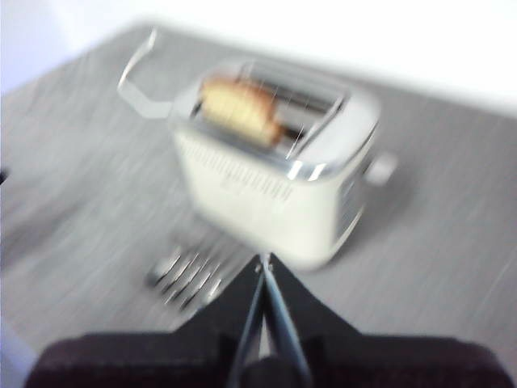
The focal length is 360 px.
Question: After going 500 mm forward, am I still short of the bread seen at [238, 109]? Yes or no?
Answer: No

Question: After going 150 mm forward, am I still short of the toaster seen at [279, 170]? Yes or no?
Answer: Yes

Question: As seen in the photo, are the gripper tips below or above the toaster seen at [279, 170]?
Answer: Below

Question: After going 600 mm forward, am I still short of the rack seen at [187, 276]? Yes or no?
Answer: No

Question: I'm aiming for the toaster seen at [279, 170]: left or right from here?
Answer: right

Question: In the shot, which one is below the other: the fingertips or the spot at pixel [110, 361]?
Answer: The spot at pixel [110, 361]

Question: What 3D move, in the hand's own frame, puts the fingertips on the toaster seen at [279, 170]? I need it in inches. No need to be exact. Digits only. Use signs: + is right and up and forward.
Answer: (1, -2, 10)

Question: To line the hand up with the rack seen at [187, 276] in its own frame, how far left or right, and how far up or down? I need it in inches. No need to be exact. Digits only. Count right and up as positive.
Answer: (-4, -9)

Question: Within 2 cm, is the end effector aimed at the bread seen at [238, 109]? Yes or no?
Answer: No

